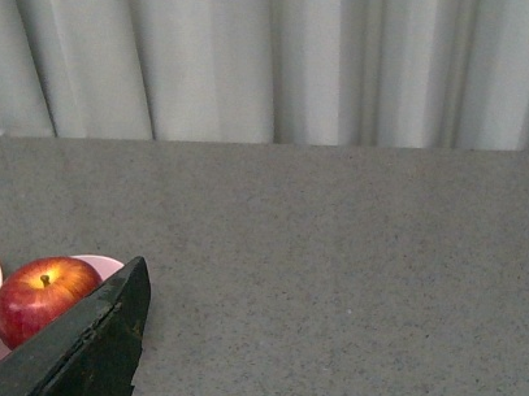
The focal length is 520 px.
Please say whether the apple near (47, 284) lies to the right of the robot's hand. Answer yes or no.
no

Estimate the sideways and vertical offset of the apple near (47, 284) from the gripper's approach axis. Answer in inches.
8.0in to the left; 8.1in down

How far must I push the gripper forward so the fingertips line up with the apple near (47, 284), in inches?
about 8.1in

